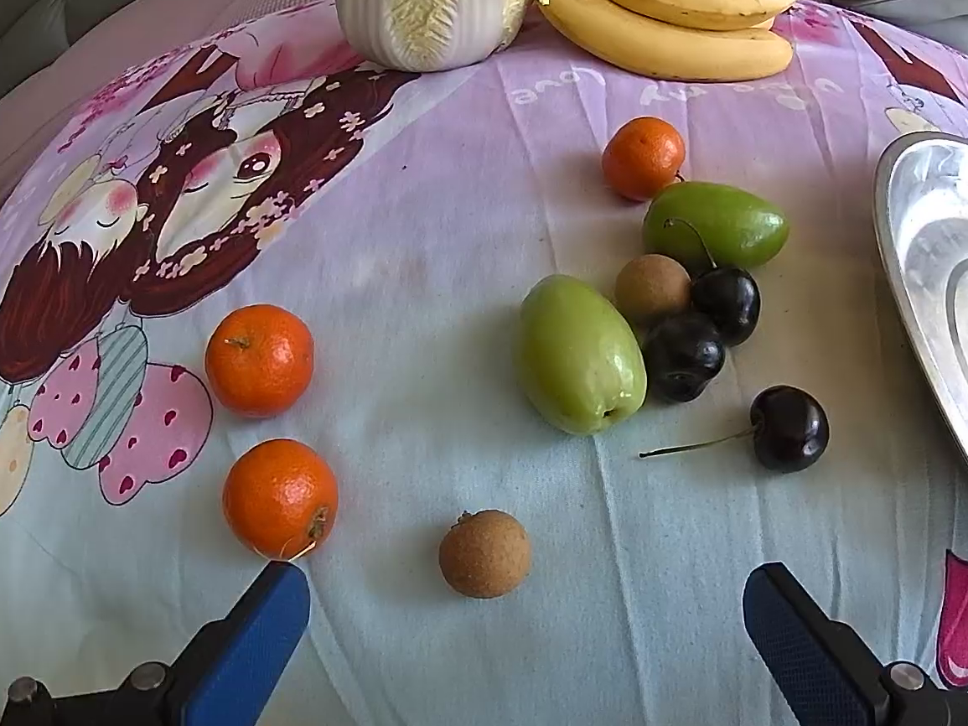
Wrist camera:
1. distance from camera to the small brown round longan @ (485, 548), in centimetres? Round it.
Approximately 13 centimetres.
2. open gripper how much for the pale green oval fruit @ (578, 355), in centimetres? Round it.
Approximately 4 centimetres.
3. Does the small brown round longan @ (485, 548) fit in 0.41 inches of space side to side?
No.
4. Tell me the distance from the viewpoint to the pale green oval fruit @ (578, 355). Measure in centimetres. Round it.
Approximately 14 centimetres.
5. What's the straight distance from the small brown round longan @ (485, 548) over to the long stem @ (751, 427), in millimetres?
Approximately 91 millimetres.
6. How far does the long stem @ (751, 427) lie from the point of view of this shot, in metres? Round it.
Approximately 0.15 metres.
